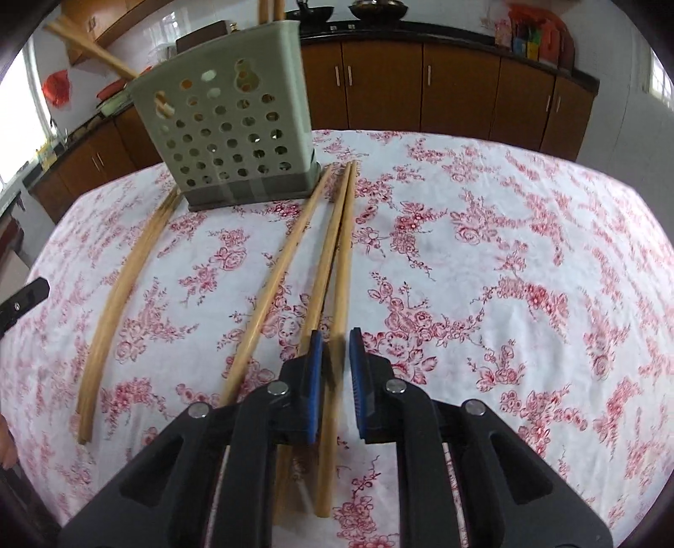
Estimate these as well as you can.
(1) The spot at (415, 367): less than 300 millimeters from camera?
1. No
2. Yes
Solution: 2
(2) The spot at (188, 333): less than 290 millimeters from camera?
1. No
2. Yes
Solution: 2
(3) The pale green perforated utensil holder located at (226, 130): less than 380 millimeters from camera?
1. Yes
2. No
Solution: 1
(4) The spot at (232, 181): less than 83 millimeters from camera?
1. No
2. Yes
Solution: 1
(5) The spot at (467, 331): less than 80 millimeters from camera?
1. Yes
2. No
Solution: 2
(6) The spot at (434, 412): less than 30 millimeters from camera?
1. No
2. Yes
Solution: 1
